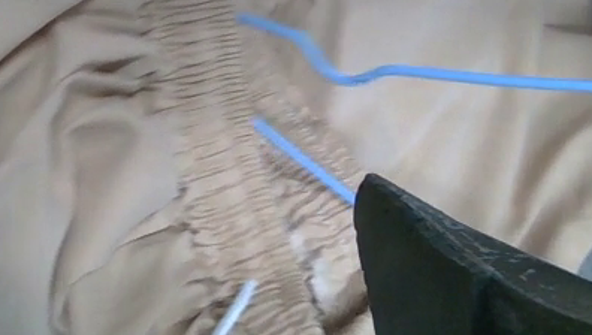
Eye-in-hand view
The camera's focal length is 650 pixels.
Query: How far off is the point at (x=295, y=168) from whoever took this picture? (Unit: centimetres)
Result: 29.6cm
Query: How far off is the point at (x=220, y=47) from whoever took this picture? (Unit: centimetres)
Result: 25.1cm
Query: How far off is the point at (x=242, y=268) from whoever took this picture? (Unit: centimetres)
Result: 26.8cm
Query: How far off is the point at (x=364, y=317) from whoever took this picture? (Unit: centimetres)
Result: 29.5cm
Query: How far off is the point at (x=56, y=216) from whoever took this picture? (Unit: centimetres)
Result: 20.9cm
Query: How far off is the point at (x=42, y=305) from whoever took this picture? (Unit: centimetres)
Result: 21.9cm
